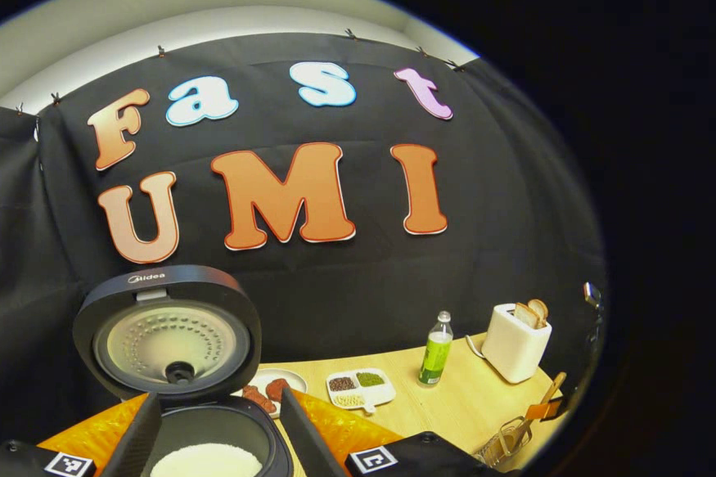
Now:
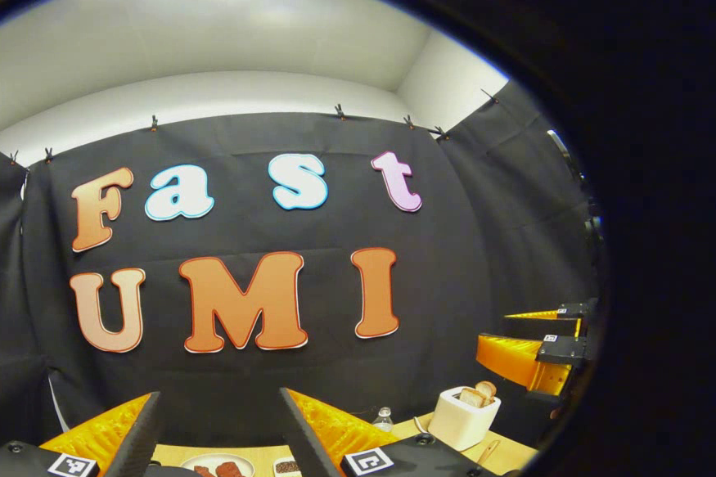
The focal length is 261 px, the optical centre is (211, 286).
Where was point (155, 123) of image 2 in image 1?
[162, 51]
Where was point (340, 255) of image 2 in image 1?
[379, 148]
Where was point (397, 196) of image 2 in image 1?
[427, 104]
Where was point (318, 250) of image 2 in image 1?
[356, 142]
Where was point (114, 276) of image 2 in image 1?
[143, 184]
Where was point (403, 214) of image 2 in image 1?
[437, 120]
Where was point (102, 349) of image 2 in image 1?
[139, 262]
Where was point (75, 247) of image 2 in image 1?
[99, 166]
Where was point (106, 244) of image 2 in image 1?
[131, 156]
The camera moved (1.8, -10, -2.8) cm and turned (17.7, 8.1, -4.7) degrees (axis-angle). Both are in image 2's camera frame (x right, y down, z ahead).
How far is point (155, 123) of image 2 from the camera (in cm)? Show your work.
In image 1: (162, 51)
Lens distortion: too large to triangulate
Estimated depth ≈ 86.8 cm
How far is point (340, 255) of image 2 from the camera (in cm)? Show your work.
In image 1: (379, 148)
Lens distortion: too large to triangulate
Estimated depth ≈ 67.1 cm
